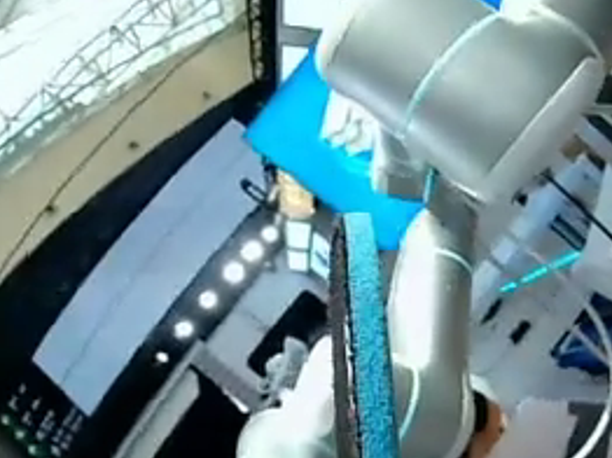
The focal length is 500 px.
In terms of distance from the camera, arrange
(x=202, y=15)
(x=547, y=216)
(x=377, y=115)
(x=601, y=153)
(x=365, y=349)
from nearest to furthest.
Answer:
(x=365, y=349)
(x=377, y=115)
(x=601, y=153)
(x=547, y=216)
(x=202, y=15)

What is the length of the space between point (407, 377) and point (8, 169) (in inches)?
254.04

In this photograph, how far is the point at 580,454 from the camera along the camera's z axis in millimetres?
576

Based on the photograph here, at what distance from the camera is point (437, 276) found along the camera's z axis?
54.6cm

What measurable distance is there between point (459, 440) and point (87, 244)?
665.6 centimetres

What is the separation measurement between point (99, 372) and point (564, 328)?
5577 millimetres

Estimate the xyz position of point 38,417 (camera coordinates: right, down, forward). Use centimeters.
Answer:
(-375.8, 226.9, 568.7)

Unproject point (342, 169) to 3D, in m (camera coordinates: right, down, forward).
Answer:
(0.112, -0.193, 1.587)

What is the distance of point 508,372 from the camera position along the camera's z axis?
3336mm

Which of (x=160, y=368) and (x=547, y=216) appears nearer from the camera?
(x=547, y=216)

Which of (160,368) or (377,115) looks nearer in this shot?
(377,115)

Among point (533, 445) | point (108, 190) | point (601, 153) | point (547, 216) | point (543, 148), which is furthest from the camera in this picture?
point (108, 190)

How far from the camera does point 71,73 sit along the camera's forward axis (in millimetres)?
5373

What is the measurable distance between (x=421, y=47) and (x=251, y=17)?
596.9 cm

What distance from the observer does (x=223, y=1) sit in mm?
5562

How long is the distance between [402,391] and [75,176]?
19.981ft

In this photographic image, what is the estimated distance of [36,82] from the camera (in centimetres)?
513.4

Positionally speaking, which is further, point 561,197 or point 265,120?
point 561,197

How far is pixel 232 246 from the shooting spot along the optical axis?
21.781 feet

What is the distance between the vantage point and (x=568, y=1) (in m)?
0.320

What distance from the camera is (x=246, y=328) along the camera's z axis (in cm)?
645.1

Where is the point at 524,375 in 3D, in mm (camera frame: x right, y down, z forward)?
(1491, 974, 3039)

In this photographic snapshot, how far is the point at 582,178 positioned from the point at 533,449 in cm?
199.4
